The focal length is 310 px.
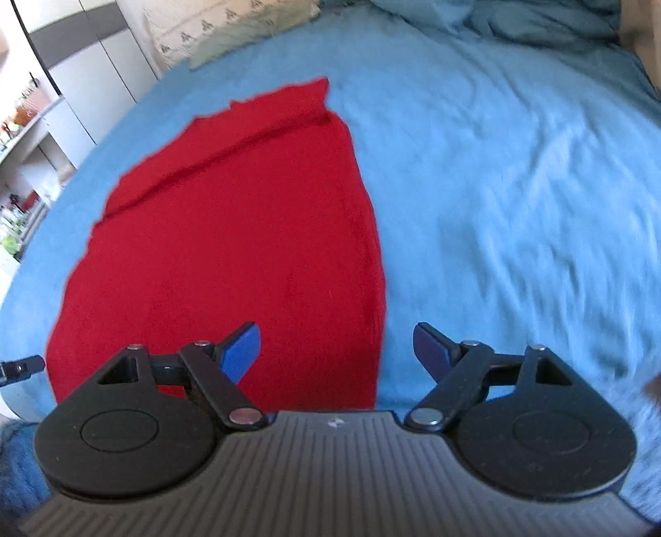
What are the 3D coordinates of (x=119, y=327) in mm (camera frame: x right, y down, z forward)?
(-234, 63, 269)

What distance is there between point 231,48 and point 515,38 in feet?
4.12

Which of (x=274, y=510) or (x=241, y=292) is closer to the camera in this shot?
(x=274, y=510)

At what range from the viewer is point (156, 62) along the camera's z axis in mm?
1341

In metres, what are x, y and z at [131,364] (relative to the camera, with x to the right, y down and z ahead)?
(-0.063, 0.029, 0.076)

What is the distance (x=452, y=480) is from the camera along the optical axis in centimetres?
4.1

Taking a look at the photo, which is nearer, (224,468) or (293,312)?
(224,468)

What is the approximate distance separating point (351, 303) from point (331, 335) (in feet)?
0.10

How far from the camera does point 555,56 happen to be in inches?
13.55

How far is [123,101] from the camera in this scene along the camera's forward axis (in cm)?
110.0

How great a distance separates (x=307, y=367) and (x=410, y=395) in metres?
0.07

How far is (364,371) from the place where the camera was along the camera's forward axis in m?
0.19

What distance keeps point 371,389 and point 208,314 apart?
6.07 inches

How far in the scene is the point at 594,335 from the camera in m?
0.15

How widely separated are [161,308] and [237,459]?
0.27 metres

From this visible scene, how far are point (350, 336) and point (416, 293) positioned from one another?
0.06 m

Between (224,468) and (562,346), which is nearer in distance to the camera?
(224,468)

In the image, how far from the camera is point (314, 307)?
0.23m

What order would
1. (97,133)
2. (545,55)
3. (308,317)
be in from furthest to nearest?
(97,133), (545,55), (308,317)

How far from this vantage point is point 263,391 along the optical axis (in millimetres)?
193

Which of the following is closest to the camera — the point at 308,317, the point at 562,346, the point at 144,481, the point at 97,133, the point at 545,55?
the point at 144,481

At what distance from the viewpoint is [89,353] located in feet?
0.83

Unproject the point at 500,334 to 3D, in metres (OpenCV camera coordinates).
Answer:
(0.109, 0.043, 0.179)
